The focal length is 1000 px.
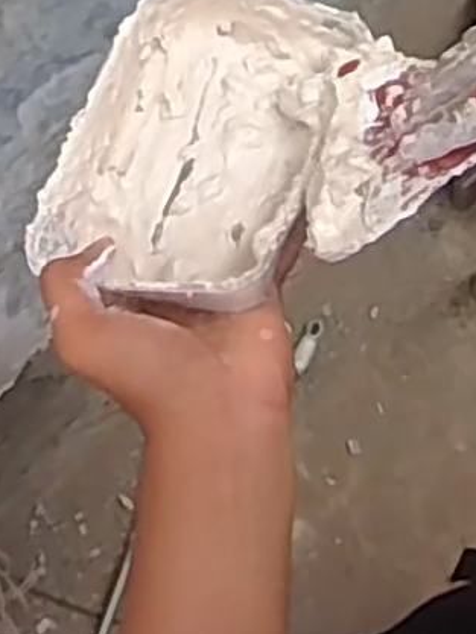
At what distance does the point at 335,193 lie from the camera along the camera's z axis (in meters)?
0.402

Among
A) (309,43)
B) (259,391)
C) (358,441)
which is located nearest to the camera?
(259,391)

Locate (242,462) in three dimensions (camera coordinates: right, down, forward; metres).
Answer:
(0.002, 0.059, 0.414)

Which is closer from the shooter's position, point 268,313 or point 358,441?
point 268,313

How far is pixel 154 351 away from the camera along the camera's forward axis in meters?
0.414

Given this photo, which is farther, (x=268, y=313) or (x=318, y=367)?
(x=318, y=367)

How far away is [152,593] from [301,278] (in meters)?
1.221

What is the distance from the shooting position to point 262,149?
1.591 ft

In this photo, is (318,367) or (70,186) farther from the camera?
(318,367)

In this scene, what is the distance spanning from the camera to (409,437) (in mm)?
1579

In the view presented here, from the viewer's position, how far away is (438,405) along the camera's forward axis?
62.77 inches

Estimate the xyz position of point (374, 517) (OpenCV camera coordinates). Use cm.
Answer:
(20.7, 30.1, 154.3)

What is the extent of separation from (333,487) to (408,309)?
1.030 ft

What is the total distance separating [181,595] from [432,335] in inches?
49.83

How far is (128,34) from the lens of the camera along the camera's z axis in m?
0.473

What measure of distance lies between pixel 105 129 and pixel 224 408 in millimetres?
151

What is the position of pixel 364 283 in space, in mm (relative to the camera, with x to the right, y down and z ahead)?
(208, -56, 1648)

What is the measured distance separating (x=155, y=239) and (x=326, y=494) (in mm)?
1129

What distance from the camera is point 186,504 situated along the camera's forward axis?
0.411 m

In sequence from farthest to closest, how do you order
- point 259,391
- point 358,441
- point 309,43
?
point 358,441 → point 309,43 → point 259,391

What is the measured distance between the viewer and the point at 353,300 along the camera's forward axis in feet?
5.367

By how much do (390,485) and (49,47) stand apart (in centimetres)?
103.1

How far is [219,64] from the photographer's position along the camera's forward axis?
0.501 metres
